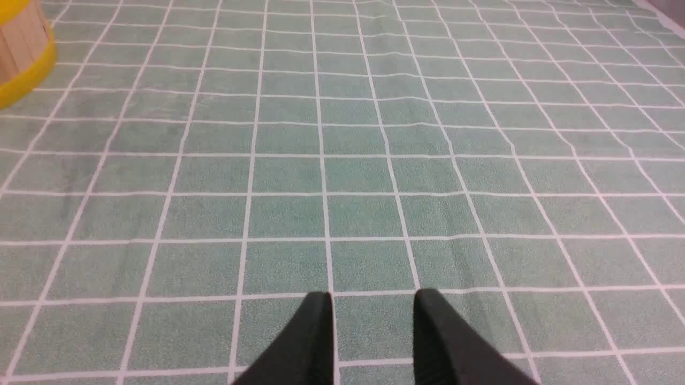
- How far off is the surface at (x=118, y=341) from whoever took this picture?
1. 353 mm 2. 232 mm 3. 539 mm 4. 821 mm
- 2
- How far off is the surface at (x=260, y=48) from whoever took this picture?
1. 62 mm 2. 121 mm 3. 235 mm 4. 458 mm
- 4
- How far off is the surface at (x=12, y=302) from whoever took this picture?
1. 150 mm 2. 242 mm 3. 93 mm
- 2
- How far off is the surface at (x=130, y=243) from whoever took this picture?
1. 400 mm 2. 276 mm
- 2
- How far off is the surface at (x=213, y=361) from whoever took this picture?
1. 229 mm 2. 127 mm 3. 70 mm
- 1
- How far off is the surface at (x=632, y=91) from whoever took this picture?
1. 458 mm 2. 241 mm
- 1
